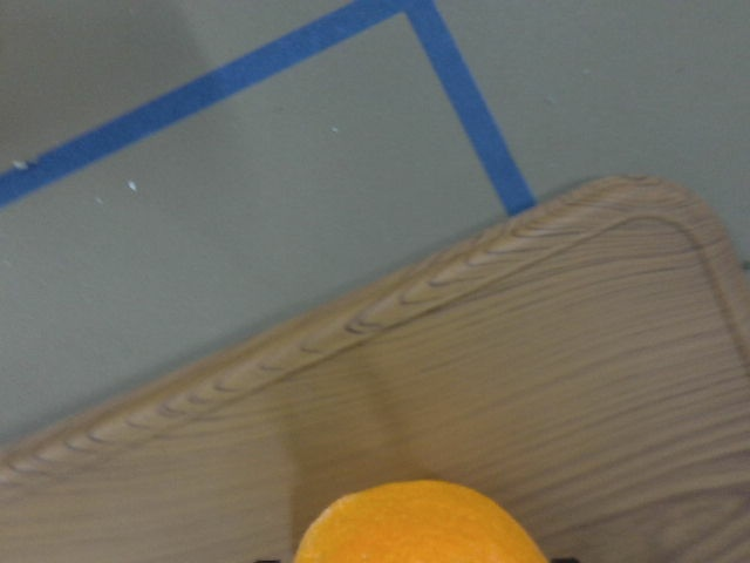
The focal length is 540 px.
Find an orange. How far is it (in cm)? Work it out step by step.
Location: (413, 521)
Edge pixels: (315, 521), (516, 521)
Span in the image = 516 - 315 = 201 px
Physical span: about 5.4 cm
Distance = focal length * physical span / span in the image = 540 * 5.4 / 201 = 14.5 cm
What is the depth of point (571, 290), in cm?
16.1
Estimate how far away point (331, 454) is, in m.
0.158
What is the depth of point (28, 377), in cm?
17.1
